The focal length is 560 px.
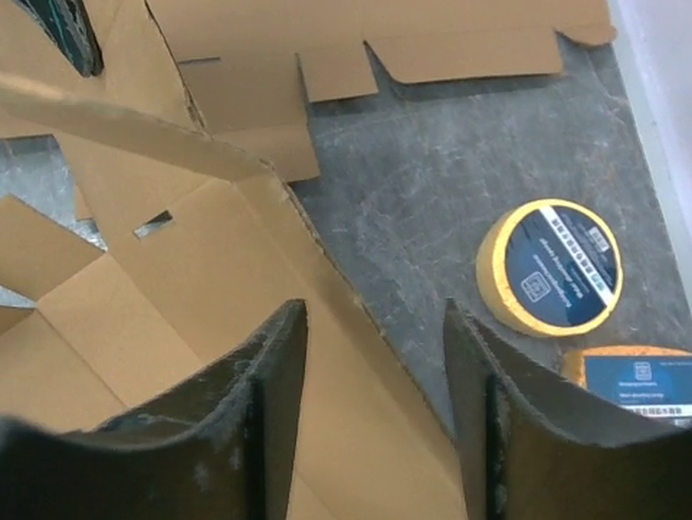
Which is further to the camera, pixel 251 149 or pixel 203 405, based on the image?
pixel 251 149

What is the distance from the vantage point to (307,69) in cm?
45.7

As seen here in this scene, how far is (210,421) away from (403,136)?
41.4 centimetres

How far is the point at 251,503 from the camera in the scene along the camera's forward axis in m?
0.080

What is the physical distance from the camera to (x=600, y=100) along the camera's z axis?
495 mm

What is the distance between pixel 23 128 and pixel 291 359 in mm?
393

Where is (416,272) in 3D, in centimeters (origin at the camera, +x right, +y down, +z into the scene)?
(5.7, 1.0, 44.7)

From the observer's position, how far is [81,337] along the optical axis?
1.165ft

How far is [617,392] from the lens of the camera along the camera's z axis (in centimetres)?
41.6

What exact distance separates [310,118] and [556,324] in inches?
9.91

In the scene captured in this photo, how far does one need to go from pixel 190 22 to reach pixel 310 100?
11.8 cm

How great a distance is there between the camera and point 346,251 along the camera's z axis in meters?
0.443

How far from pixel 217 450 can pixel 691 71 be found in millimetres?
537

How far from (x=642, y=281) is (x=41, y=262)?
1.480 ft

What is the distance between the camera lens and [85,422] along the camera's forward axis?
0.354 metres

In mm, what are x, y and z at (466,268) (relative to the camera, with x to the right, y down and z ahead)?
(98, 7, 453)

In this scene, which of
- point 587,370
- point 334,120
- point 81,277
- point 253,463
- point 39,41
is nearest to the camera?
point 253,463

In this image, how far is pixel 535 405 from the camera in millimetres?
81

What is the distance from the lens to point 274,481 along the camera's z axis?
9.8 cm

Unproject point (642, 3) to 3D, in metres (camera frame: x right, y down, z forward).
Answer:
(0.278, -0.240, 0.500)

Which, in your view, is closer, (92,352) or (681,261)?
(92,352)

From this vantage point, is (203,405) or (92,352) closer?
(203,405)

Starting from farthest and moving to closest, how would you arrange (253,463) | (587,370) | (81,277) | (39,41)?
(587,370) → (81,277) → (39,41) → (253,463)
